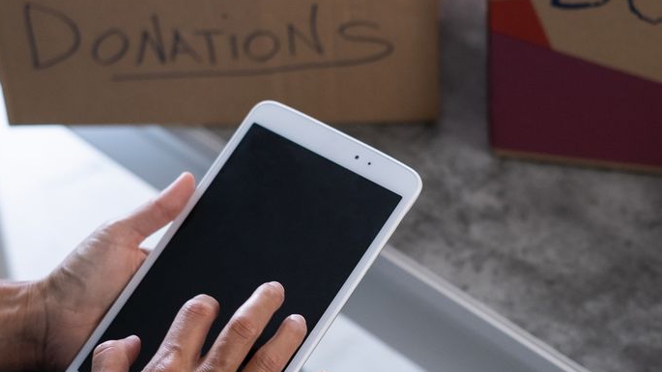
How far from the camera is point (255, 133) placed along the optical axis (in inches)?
30.4

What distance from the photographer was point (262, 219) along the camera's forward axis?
73 cm

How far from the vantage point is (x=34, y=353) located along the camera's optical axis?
0.75 m

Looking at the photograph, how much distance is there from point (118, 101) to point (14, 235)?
76cm

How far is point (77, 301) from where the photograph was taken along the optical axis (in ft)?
2.46

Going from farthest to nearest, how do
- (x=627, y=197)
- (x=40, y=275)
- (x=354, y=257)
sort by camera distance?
(x=40, y=275), (x=627, y=197), (x=354, y=257)

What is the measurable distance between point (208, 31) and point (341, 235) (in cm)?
21

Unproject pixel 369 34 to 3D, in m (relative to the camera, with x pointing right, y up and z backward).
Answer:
(0.03, 0.11, -0.83)

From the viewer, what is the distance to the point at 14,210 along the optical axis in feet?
5.34

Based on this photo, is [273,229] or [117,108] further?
[117,108]

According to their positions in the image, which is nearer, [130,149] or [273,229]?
[273,229]

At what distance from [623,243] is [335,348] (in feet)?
2.24

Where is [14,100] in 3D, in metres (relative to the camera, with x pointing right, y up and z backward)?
(-0.25, 0.07, -0.89)

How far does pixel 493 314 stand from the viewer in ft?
2.47

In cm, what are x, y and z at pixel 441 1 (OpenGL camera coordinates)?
(10, 17, -103)

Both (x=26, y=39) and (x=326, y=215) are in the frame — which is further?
(x=26, y=39)

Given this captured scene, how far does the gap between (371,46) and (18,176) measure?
0.98 metres

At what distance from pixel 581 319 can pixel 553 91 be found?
0.17 m

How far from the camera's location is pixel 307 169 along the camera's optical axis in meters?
0.75

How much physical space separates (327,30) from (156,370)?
0.30 meters

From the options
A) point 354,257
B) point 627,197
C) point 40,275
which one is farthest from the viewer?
point 40,275

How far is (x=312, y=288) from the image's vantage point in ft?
2.29

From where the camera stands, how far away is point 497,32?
80cm
